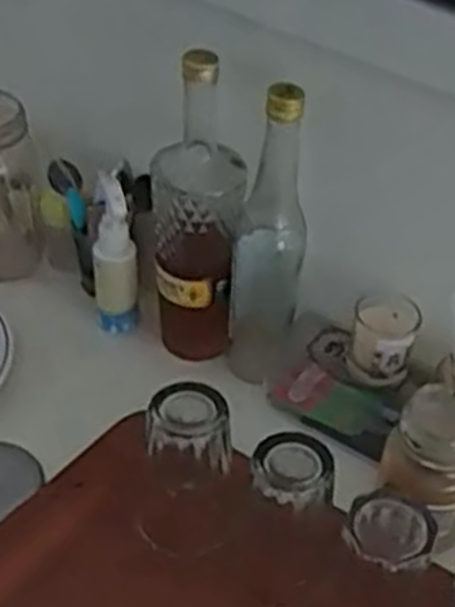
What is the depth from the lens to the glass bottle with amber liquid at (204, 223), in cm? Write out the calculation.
Opposite edges: (198, 48), (198, 361)
Actual span across the view ≈ 26.5 cm
Span in the image = 361 − 48 = 313 px
Focal length ≈ 930 px
Distance = focal length × actual span / span in the image = 930 × 26.5 / 313 = 78.7 cm
